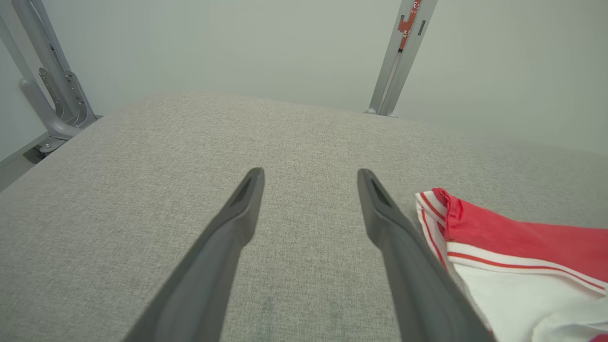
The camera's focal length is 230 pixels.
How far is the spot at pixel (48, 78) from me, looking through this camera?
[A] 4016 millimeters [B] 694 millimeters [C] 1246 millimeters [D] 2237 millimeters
B
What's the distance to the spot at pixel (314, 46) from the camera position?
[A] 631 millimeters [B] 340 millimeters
A
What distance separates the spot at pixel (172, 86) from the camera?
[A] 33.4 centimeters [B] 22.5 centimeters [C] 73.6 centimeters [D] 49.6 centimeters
C
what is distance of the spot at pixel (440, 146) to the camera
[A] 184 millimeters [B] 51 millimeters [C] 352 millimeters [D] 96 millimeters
C
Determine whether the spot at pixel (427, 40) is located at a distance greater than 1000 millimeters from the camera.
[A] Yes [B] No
B
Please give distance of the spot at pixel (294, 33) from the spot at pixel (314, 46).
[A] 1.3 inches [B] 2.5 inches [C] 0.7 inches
B
